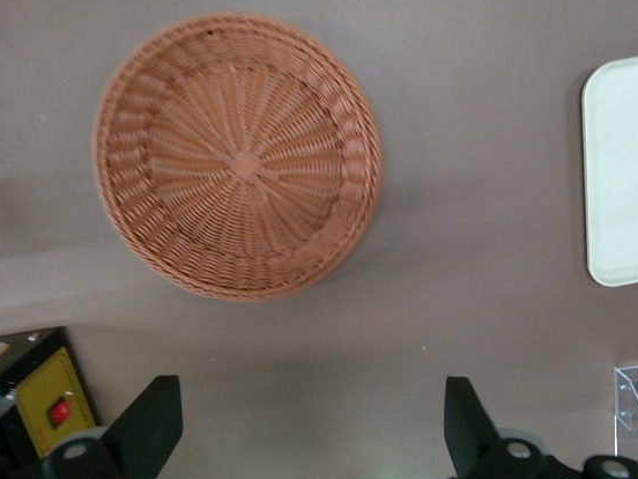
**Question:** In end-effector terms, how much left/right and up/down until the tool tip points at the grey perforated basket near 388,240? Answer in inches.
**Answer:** Not in frame

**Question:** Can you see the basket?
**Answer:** Yes

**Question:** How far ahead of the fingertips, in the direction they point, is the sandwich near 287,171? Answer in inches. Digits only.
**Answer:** No sandwich in view

